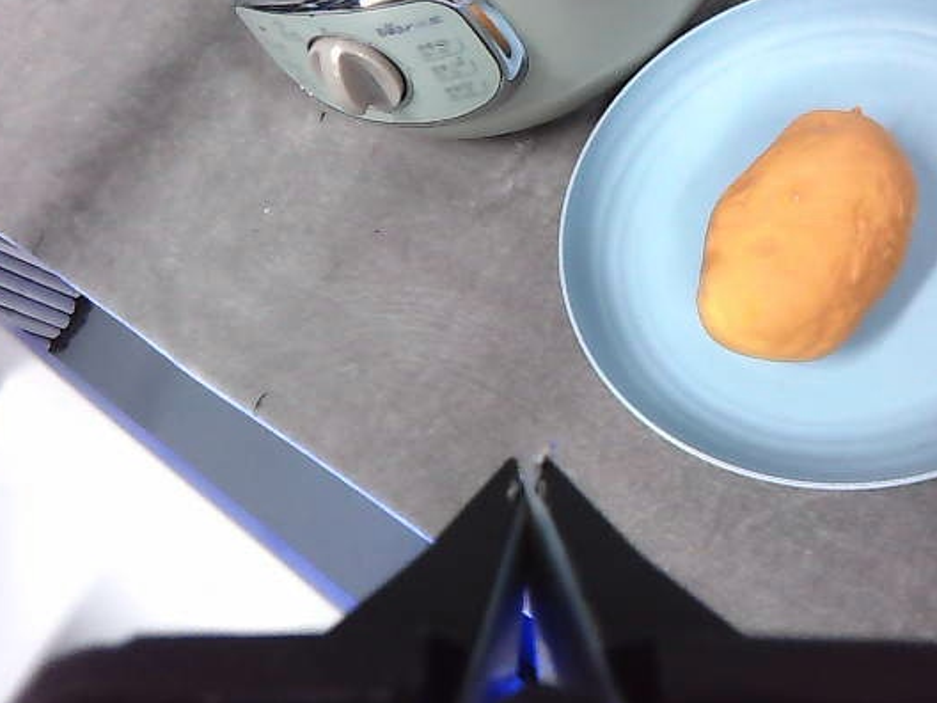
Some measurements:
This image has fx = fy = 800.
Which one is physically more compact, the potato or the knob? the knob
Tell me whether the potato needs to go down or up in the image to reach the knob. up
For the potato to end up at the knob, does it shift right or left? left
